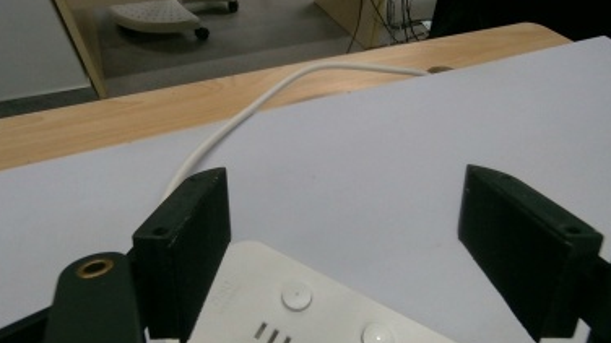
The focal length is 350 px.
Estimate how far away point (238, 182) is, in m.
0.26
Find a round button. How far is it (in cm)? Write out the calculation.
Location: (377, 335)
Edge pixels: (363, 340), (394, 340)
Size in the image = 394 - 363 = 31 px
Actual size ~ 1.4 cm
Distance from the camera = focal length * actual size / size in the image = 350 * 1.4 / 31 = 15.8 cm
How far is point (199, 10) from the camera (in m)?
1.79
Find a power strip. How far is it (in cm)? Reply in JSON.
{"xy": [281, 316], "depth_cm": 16.3}
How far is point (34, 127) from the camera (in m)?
0.31
